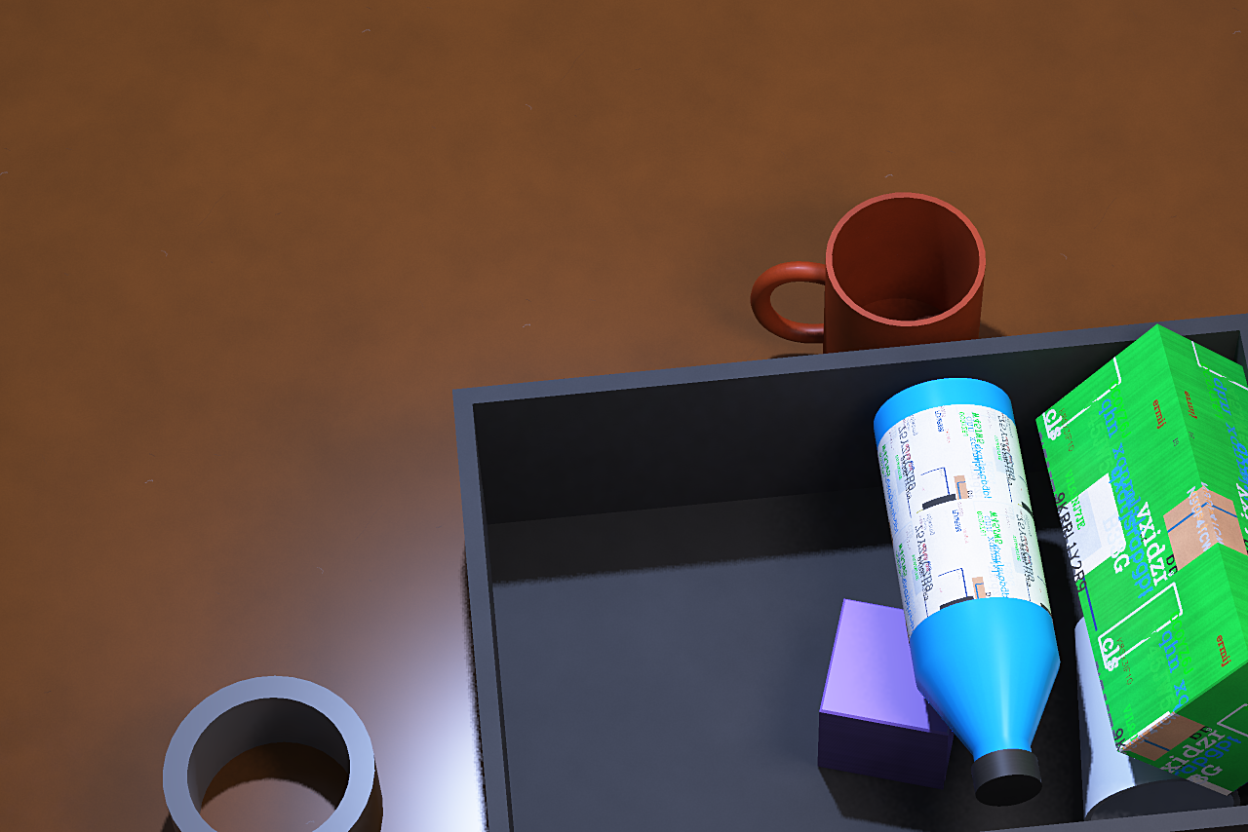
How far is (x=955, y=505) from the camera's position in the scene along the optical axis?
175.8cm

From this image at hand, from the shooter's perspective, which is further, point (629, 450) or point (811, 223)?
point (811, 223)

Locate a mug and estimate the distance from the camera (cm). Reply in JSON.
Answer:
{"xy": [887, 279], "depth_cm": 194.6}

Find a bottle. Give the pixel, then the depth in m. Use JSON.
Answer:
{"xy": [970, 574], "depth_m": 1.738}

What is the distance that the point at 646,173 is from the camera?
2011mm

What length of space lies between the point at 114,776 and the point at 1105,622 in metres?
0.479

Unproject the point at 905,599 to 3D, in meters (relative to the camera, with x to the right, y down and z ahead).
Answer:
(0.129, 0.084, 1.762)

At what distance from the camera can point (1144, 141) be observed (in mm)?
2012

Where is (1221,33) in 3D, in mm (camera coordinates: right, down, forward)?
(317, -203, 2046)

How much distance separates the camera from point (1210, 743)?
170.9 cm

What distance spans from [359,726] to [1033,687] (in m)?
0.317

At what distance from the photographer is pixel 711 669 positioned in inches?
73.19

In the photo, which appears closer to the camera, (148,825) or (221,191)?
(148,825)

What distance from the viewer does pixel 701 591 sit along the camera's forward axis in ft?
6.171

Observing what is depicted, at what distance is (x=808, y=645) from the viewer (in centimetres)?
186.4

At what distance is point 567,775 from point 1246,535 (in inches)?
13.59

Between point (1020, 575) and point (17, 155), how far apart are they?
0.612m

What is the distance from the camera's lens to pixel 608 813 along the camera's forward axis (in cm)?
182.2

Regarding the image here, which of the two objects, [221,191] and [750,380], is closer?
[750,380]
